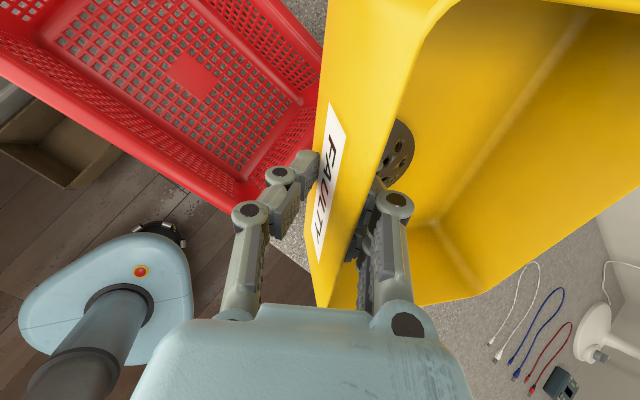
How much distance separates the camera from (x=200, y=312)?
121.6 cm

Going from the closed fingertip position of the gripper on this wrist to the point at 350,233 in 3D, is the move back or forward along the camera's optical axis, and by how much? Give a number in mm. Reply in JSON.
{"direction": "back", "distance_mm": 44}

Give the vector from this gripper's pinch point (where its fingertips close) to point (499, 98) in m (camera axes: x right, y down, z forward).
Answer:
(0.122, -0.052, 0.022)

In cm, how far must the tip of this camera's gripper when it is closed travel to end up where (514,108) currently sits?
14.9

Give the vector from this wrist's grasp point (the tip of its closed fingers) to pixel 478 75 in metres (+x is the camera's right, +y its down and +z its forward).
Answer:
(0.097, -0.060, 0.006)

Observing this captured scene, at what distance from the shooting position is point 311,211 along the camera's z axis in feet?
0.59

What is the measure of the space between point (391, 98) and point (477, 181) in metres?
0.19

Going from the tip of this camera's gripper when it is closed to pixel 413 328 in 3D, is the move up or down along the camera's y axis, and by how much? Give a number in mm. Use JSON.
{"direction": "down", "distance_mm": 47}

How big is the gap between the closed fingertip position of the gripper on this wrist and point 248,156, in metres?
0.20

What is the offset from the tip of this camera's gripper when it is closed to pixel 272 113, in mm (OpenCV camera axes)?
(-62, -94, 169)

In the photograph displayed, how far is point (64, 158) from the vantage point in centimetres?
92.3

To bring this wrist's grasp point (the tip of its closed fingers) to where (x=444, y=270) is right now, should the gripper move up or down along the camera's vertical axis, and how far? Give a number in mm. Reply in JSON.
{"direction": "down", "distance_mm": 84}

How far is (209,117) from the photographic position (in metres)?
0.29

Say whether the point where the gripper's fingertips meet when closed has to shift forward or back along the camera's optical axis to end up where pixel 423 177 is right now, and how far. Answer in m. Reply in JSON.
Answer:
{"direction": "forward", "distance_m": 0.066}

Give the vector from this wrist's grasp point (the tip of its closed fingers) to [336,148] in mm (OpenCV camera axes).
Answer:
(7, -6, -36)

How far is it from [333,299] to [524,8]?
0.714 feet

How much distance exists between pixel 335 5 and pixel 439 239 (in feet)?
0.75

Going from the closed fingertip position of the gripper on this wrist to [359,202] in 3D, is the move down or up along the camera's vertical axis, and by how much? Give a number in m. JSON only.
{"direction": "down", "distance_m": 0.018}

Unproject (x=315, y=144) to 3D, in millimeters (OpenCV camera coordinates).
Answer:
(-3, -35, 152)

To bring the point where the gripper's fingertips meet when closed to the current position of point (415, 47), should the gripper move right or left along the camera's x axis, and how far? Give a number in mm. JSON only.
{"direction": "right", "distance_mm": 20}
